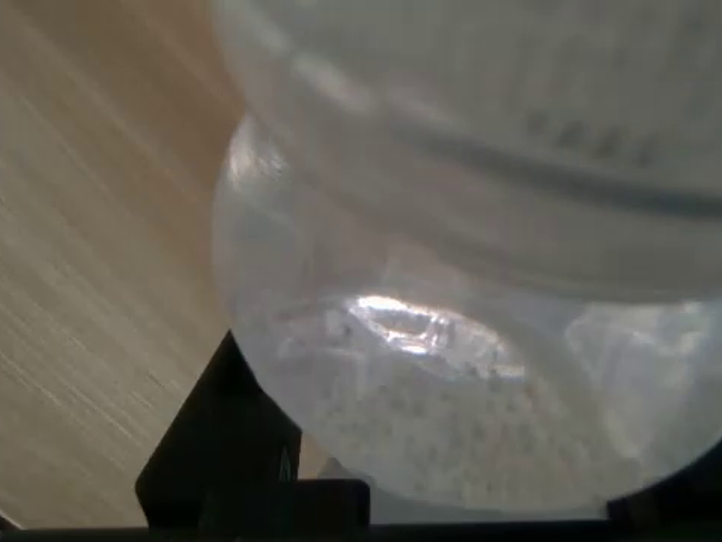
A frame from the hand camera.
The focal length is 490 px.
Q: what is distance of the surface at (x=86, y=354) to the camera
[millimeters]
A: 380
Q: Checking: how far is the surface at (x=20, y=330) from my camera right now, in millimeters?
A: 360
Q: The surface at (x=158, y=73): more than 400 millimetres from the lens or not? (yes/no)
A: Yes.
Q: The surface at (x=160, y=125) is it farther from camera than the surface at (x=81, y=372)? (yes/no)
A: Yes.
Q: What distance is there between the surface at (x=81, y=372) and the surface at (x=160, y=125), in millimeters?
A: 242
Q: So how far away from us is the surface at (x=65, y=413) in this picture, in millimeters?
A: 360
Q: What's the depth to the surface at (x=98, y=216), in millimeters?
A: 419
